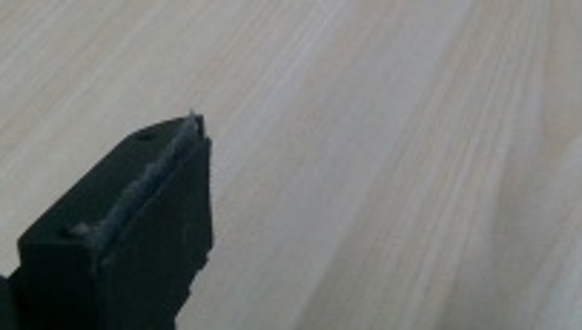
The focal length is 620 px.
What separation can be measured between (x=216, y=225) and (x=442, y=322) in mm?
56

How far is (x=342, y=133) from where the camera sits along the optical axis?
6.24 inches

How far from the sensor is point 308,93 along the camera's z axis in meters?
0.17

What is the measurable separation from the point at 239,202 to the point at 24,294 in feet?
0.27

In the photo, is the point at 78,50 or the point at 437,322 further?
the point at 78,50

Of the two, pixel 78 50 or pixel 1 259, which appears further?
pixel 78 50

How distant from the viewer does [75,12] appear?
0.599 feet

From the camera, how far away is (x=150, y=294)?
80 mm

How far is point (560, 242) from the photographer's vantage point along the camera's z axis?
141 millimetres

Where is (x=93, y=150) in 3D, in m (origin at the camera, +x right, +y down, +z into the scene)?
(-0.047, -0.004, 0.160)

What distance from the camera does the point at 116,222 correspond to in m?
0.07

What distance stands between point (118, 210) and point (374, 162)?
3.52 inches

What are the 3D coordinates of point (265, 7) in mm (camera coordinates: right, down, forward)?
(-7, -46, 180)

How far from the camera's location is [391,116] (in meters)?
0.16

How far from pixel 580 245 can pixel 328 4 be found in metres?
0.10

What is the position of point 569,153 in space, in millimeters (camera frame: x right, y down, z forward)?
(71, -3, 152)

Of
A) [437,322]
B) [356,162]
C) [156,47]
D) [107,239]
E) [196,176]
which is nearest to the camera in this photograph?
[107,239]

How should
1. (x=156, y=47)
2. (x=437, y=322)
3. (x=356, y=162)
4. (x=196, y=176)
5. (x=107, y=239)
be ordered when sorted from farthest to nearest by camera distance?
(x=156, y=47)
(x=356, y=162)
(x=437, y=322)
(x=196, y=176)
(x=107, y=239)

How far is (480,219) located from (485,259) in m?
0.01

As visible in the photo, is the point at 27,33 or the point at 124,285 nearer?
the point at 124,285

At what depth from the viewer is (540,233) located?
0.466ft

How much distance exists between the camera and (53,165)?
0.522ft

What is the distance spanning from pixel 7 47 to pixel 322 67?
85mm
